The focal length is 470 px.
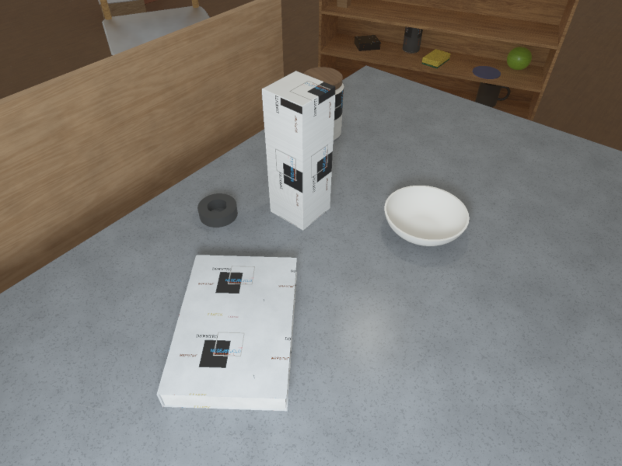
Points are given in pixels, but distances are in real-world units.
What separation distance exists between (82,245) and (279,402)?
0.41 meters

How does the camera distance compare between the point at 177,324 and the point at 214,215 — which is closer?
the point at 177,324

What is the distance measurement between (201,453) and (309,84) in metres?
0.47

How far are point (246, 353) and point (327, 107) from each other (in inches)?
13.26

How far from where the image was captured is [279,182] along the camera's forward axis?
0.71m

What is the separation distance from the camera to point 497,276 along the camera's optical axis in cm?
67.5

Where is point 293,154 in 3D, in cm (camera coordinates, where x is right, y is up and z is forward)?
(-2.4, 10.9, 65.0)

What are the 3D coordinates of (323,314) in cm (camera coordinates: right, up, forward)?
(1.7, -10.9, 62.4)

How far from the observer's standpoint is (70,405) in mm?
533

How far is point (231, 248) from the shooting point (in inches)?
27.99

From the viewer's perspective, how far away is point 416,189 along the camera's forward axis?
76.4cm

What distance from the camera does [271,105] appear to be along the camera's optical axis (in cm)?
62.3

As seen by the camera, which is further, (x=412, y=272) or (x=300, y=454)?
(x=412, y=272)

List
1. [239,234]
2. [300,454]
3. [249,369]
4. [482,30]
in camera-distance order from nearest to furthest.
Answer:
1. [300,454]
2. [249,369]
3. [239,234]
4. [482,30]

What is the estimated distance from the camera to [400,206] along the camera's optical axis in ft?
2.50

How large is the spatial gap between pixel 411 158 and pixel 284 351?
484 mm

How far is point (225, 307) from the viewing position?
0.59 meters

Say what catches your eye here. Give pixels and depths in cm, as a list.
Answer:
- book (233,335): 56.4 cm
- box (299,147): 63.3 cm
- bowl (426,215): 76.1 cm
